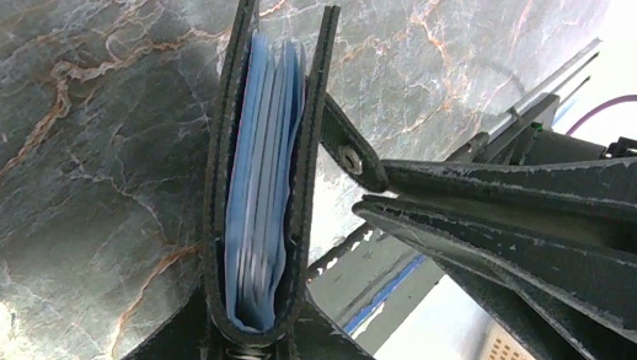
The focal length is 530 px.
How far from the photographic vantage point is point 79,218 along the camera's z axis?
122 millimetres

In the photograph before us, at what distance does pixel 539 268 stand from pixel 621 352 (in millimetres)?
40

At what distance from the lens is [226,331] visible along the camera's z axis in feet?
0.274

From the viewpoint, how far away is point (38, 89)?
0.337 feet

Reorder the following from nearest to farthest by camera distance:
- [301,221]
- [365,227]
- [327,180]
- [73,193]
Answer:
[301,221] → [73,193] → [327,180] → [365,227]

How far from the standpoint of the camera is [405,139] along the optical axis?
0.276m

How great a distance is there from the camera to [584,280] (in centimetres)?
11.9

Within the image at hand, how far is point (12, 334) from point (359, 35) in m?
0.152

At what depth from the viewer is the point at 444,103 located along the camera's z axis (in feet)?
0.996

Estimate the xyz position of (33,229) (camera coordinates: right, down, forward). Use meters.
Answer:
(-0.064, 0.011, 0.112)

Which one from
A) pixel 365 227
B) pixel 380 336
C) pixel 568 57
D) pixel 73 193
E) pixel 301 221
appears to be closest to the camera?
pixel 301 221

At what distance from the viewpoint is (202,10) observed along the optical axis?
13.3cm

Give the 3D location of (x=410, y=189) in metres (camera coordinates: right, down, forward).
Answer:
(0.024, 0.003, 0.146)

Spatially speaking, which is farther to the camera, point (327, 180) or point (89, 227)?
point (327, 180)

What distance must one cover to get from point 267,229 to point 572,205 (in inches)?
2.89

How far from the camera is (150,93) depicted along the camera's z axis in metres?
0.128

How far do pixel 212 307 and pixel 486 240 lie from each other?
74 millimetres

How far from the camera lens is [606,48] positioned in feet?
2.271

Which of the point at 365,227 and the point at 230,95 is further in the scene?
the point at 365,227

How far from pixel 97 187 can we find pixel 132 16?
41 mm

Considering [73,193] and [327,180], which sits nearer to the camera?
[73,193]

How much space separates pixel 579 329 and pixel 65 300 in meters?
0.130

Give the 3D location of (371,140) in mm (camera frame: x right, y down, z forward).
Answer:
(23, -17, 243)
